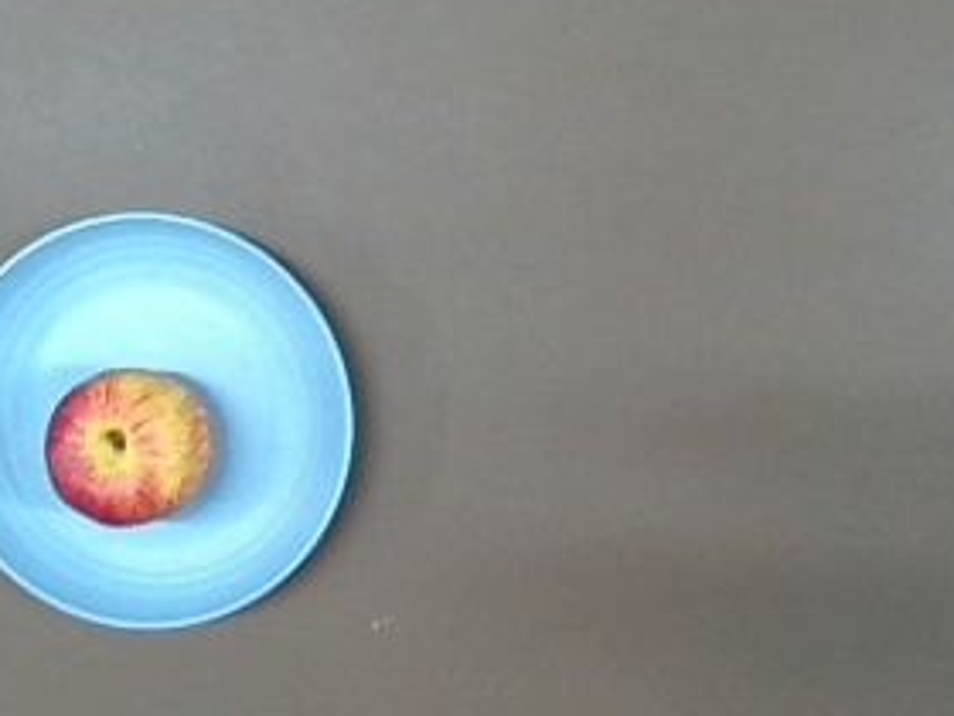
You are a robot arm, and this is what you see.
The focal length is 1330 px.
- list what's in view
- A red and yellow apple on a blue plate, plus a couple of tiny pale specks on the surface.
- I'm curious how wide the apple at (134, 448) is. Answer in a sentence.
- The physical width of the apple at (134, 448) comes out to 7.6cm.
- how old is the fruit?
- can't tell from the photo
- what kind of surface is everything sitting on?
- a plain grey-brown surface
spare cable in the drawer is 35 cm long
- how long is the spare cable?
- 35 cm
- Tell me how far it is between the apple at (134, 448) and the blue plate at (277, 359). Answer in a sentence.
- Measured point to point, the apple at (134, 448) and the blue plate at (277, 359) are 8.6cm apart.
